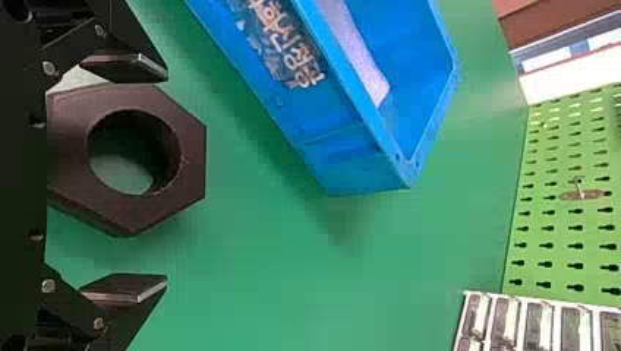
How far away does the black hexagonal nut at (x=191, y=164) sit from the point where this was shot (inches)?
8.0
How far away does point (x=290, y=22) sit from the point where this was shot (inches)?
9.6
How far away does point (x=179, y=323) sit from the point where this was shot (inches)?
9.3
How far away does point (x=598, y=111) sit from the point where this was shot (inches)?
35.3
How far away does point (x=365, y=65) sit from the point where this was shot (inches)?
16.8
How far away does point (x=68, y=250) sit from the point where this was shot (inches)?
7.7
Do you think point (x=426, y=85) or point (x=327, y=62) is closer to the camera?
point (x=327, y=62)
Work out how far the black hexagonal nut at (x=191, y=164) is from point (x=68, y=250). Answer in inches.
3.7
